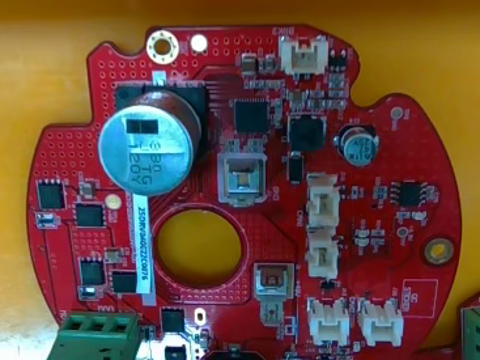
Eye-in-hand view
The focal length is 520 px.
**Question:** Viewed upside down, would the green terminal block at 89,350 look higher in the photo than the capacitor at 157,140?
**Answer:** Yes

**Question:** If I pad the canvas so the green terminal block at 89,350 ends up centred, which side needs the extra padding, left or right?
**Answer:** Left

